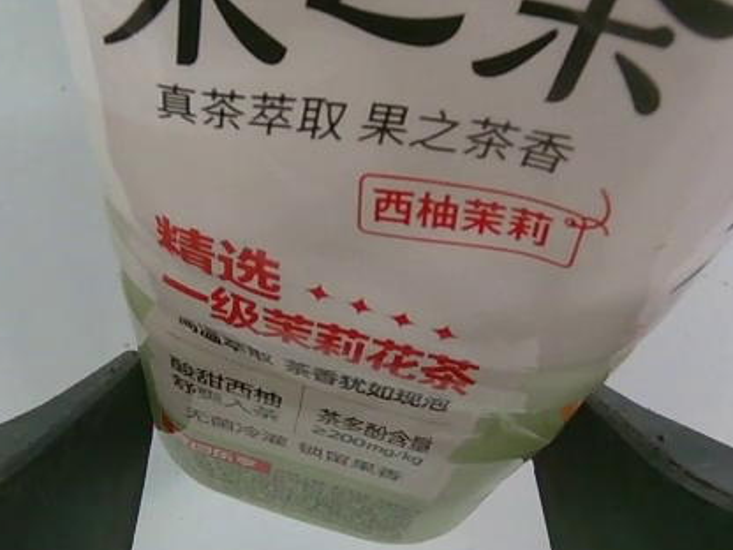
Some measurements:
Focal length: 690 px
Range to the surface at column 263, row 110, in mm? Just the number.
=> 69
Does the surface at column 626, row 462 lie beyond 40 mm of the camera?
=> yes
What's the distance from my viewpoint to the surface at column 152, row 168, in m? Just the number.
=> 0.078
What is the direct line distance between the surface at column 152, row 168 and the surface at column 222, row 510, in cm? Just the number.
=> 3.9
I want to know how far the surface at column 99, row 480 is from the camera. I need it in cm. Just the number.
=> 11.3
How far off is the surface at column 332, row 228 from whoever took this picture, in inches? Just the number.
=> 3.1
